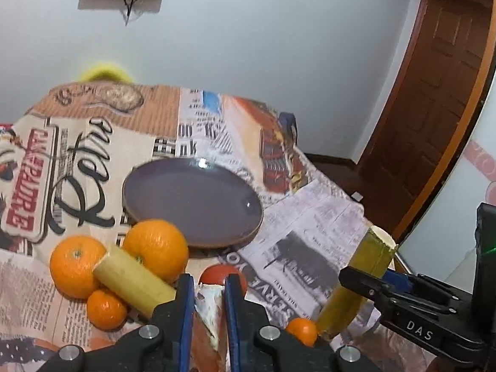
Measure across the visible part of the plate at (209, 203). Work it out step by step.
Real size ~ 19.5 cm
Edge pixels: (132, 171), (257, 231)
Apparent size = sqrt((257 - 132)**2 + (231 - 171)**2) = 139 px
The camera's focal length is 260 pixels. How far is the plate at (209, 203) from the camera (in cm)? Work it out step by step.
Depth = focal length * real size / apparent size = 260 * 19.5 / 139 = 36.5 cm
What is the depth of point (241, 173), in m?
0.458
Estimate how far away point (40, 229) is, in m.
0.269
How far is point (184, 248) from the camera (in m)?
0.247
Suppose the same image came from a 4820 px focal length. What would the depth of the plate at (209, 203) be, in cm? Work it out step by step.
Depth = focal length * real size / apparent size = 4820 * 19.5 / 139 = 676.2 cm
